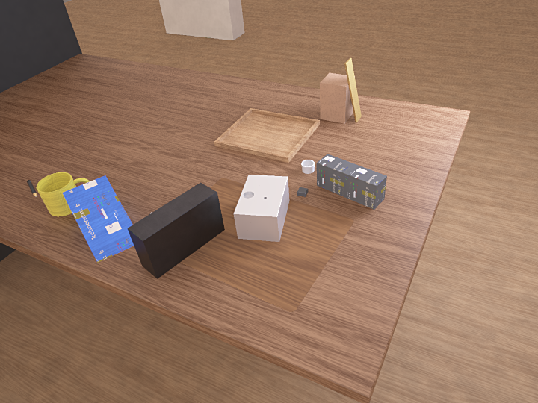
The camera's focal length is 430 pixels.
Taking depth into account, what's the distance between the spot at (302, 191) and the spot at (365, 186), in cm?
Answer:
15.5 centimetres
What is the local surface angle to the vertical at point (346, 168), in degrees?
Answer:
90 degrees
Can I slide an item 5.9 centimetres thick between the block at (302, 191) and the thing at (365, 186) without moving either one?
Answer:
Nope
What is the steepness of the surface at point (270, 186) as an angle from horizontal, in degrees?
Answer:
0 degrees
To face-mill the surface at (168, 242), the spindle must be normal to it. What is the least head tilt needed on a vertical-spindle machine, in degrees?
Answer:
90 degrees
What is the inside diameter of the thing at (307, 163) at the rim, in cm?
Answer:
3.0 centimetres
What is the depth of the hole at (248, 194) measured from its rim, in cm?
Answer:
0.8 centimetres
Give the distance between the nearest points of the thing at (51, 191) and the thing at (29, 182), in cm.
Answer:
6.0 centimetres
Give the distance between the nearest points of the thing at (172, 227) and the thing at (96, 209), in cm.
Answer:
6.5 centimetres
